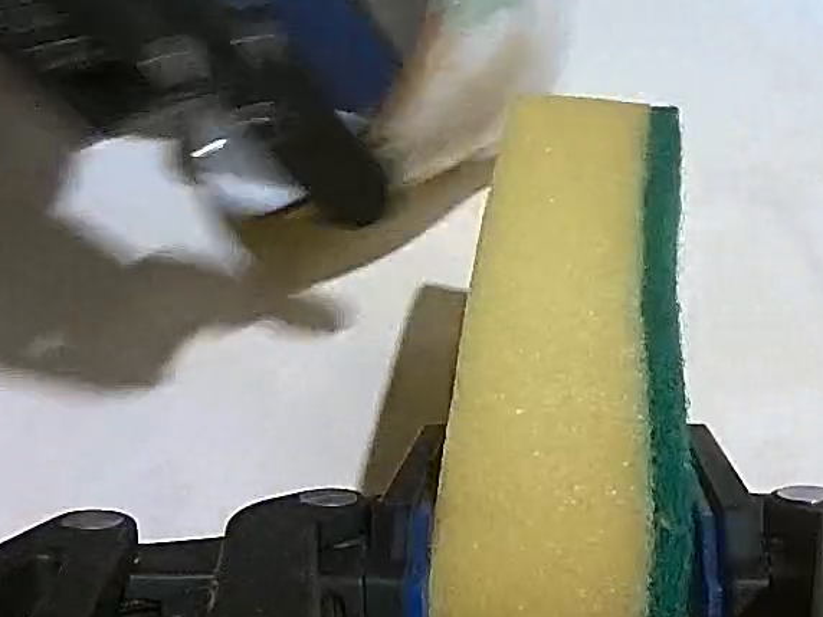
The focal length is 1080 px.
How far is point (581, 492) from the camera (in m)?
0.116
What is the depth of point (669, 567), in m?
0.109
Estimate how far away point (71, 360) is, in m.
0.225
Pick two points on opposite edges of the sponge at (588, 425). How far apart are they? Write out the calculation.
True span ≈ 2.8 cm
Opposite edges: (448, 415), (687, 433)
Apparent span = √((687 - 448)² + (433 - 415)²) = 240 px
